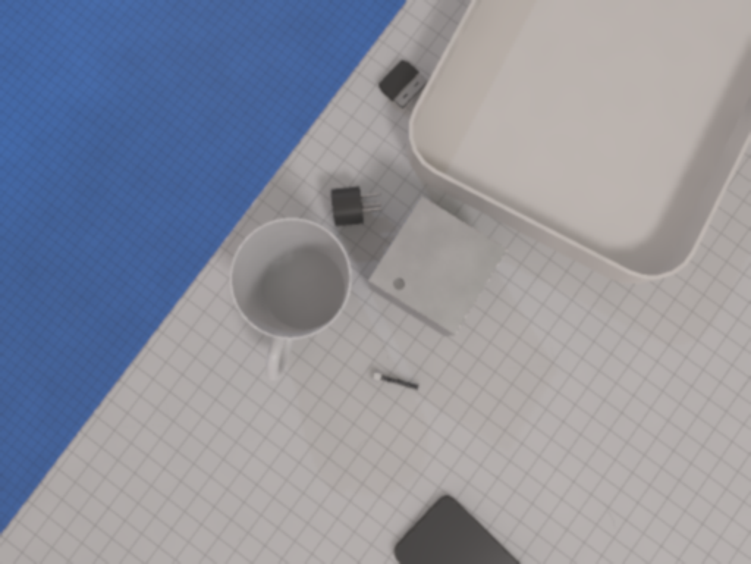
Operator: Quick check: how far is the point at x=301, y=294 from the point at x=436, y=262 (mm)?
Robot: 137
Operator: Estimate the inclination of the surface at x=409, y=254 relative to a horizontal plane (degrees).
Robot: 0
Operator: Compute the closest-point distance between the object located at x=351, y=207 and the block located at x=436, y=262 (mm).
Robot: 25
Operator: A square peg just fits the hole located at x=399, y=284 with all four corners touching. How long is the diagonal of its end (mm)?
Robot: 9
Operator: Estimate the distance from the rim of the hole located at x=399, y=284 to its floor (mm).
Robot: 9
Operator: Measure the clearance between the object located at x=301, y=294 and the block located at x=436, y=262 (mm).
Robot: 13
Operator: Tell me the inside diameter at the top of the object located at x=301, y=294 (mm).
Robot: 86
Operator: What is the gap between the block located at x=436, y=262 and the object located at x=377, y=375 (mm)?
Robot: 47
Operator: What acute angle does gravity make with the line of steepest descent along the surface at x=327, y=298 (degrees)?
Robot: 90
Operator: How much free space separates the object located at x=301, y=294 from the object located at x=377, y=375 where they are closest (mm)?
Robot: 56
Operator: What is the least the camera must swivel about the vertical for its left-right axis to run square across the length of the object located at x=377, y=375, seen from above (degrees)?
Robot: 75
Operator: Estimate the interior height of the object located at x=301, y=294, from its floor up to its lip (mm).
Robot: 101
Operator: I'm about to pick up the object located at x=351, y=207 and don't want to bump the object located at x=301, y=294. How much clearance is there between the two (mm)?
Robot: 22
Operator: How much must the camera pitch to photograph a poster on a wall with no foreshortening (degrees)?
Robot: 85
